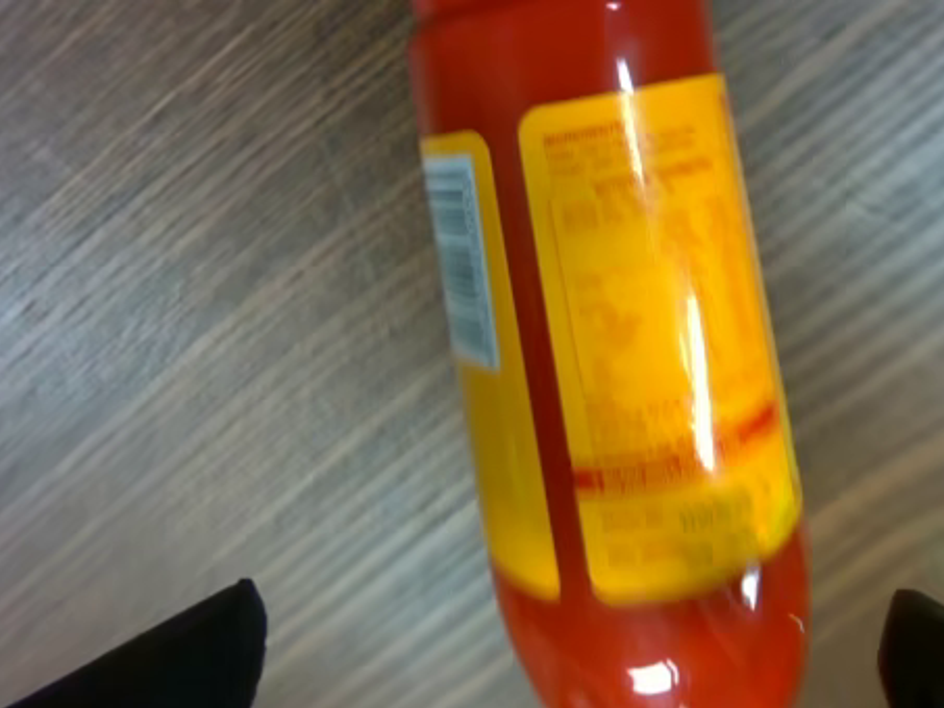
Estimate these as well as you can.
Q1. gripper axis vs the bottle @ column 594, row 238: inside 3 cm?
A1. no

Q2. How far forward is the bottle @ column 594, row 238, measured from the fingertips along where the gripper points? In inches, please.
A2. 0.5 in

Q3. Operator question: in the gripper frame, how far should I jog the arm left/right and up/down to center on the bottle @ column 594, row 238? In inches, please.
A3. 0.1 in to the right; 2.0 in up

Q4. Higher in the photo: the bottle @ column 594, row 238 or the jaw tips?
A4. the bottle @ column 594, row 238

